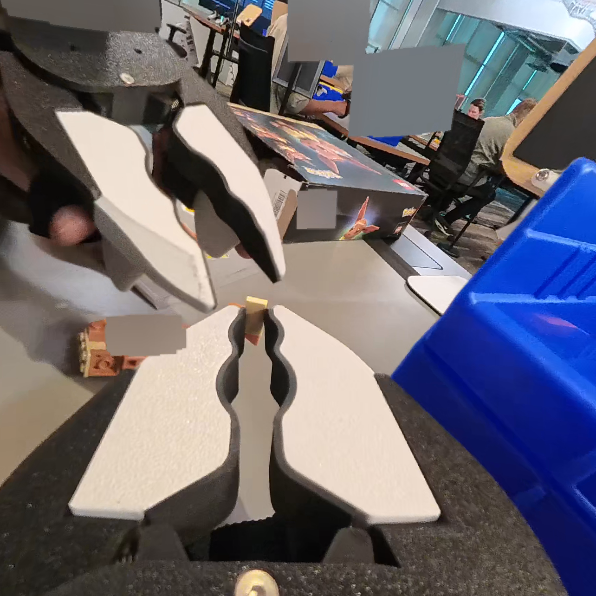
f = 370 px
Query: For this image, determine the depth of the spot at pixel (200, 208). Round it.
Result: 20 cm
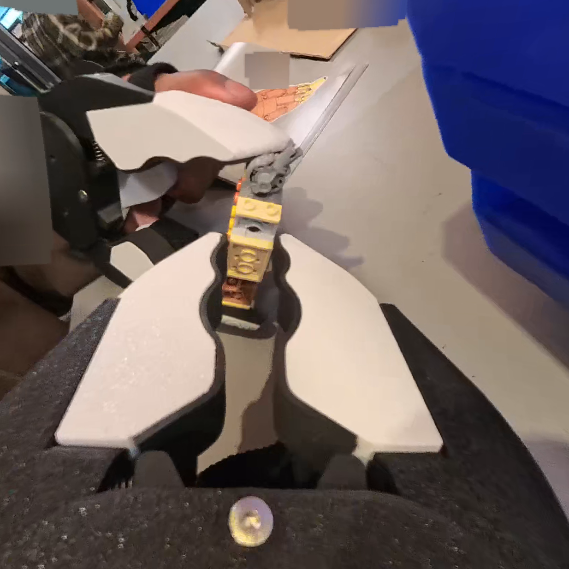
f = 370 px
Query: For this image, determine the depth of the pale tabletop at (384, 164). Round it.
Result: 22 cm
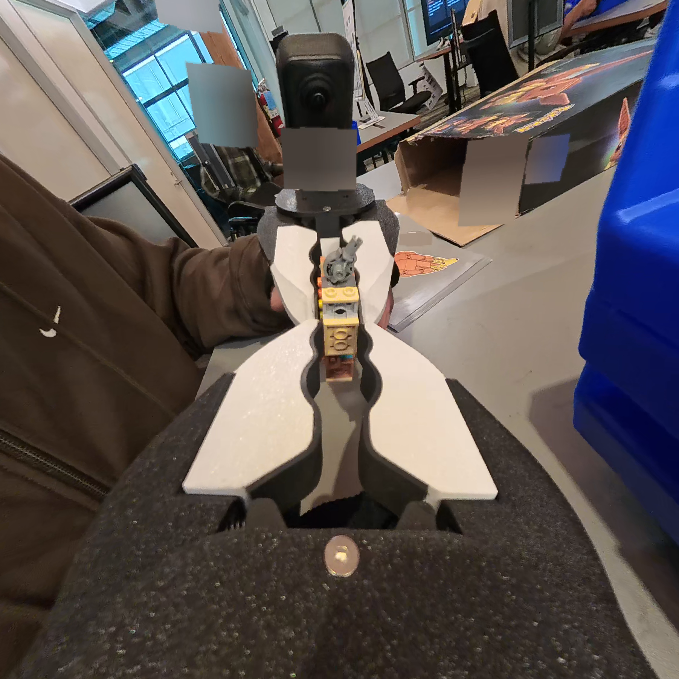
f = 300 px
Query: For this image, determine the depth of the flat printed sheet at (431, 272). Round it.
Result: 32 cm
